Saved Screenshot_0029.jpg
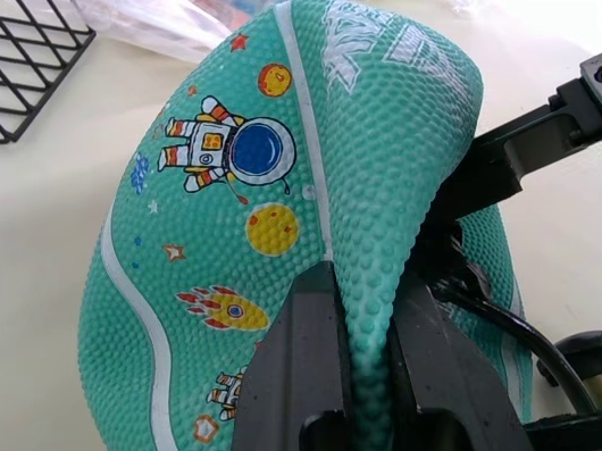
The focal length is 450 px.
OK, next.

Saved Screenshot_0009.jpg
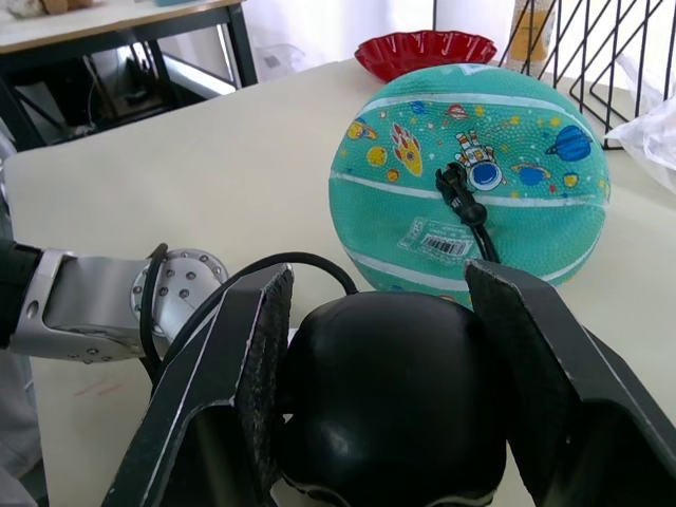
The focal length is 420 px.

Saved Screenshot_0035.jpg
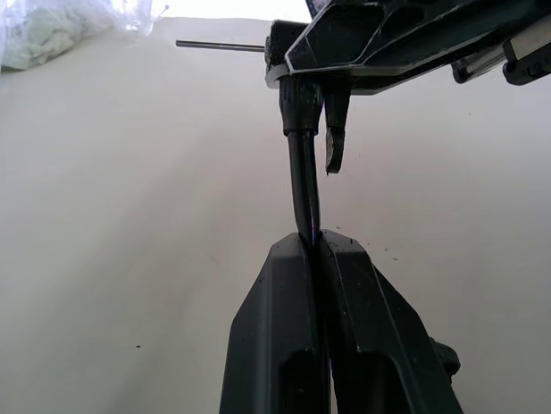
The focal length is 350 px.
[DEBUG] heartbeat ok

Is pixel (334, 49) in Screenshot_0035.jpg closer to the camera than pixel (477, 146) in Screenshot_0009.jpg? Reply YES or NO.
YES
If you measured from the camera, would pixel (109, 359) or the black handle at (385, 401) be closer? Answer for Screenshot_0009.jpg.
The black handle at (385, 401)
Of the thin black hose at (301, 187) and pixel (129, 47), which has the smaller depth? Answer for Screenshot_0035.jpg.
The thin black hose at (301, 187)
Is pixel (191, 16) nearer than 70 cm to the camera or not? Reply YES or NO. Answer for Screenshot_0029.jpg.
YES
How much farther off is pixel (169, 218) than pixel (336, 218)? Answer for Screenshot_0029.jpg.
3.5 cm
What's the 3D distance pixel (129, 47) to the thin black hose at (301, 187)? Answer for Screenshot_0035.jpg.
51.8 cm
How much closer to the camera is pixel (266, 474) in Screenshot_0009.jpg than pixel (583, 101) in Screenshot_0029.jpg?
6.3 cm
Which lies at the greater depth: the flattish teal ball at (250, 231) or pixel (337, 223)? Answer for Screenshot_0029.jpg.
The flattish teal ball at (250, 231)
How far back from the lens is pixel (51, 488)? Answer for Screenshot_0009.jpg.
23.5 cm
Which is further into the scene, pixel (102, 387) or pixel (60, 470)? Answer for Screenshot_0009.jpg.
Pixel (102, 387)
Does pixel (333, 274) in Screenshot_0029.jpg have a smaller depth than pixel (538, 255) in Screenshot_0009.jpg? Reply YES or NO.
YES
